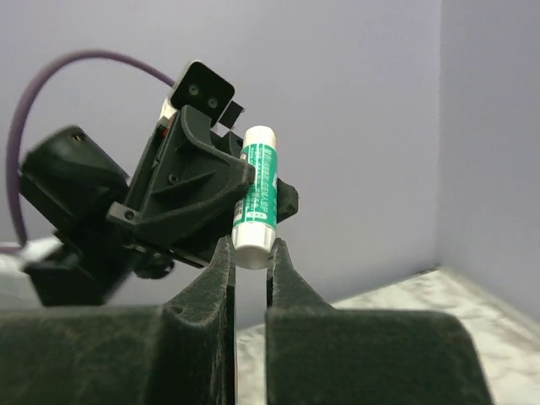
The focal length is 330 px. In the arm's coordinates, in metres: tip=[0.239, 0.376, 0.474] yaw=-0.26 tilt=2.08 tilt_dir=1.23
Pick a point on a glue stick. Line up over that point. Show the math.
Glue stick: pixel (256, 211)
Where the gripper would land: (259, 248)
Offset right in the picture: about 0.001 m
Offset up in the picture: about 0.001 m
Picture right, in the arm's axes = (cos(yaw), sin(yaw)) = (cos(-0.26), sin(-0.26)) = (0.966, -0.257)
Picture up, in the arm's axes = (-sin(yaw), cos(yaw)) = (0.257, 0.966)
Move = offset right * picture right + offset up * picture up = 0.001 * (0.966, -0.257) + 0.001 * (0.257, 0.966) = (0.001, 0.001) m
Goal = tip + move = (0.239, 0.376) + (0.001, 0.001) = (0.240, 0.377) m
Distance to move = sqrt(0.001^2 + 0.001^2) = 0.001 m
Lined up before the move (within 0.02 m)? 0.001 < 0.02, so yes
